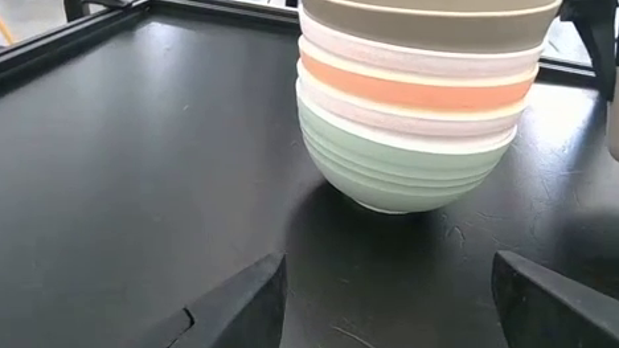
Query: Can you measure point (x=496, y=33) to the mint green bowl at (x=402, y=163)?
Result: That's roughly 7.8 centimetres.
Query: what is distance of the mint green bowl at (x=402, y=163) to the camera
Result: Estimated at 23.1 centimetres.
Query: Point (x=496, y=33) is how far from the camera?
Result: It's 19.2 centimetres away.
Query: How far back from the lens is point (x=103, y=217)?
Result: Point (x=103, y=217) sits about 27.7 centimetres away.
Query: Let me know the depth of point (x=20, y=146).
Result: Close to 33.4 centimetres.
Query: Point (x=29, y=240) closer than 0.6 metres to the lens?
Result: yes
